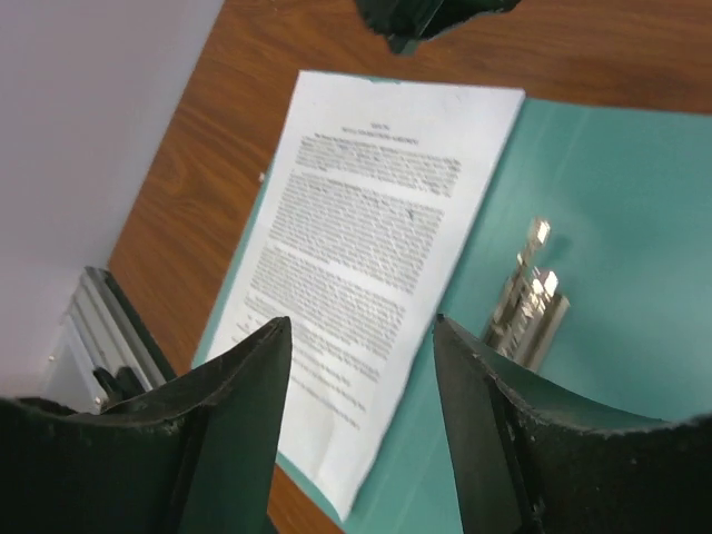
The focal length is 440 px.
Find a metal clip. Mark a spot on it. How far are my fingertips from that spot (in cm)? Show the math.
Where the fingertips would meet: pixel (360, 326), depth: about 14.9 cm
Metal clip: pixel (528, 295), depth: about 24.4 cm
Ahead = object depth - fingertip depth = 24.4 - 14.9 = 9.5 cm
Right of the fingertips: about 9.3 cm
Down from the fingertips: about -0.6 cm
Distance = sqrt(ahead^2 + right^2 + down^2) = sqrt(9.5^2 + 9.3^2 + (-0.6)^2) = 13.3 cm
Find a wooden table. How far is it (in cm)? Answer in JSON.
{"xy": [201, 145], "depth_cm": 49.2}
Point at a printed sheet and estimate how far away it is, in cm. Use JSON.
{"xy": [368, 245], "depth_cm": 31.9}
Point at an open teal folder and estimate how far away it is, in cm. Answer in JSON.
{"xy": [623, 221], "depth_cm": 22.2}
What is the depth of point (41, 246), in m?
0.548
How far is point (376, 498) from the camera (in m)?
0.280
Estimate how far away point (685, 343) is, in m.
0.198
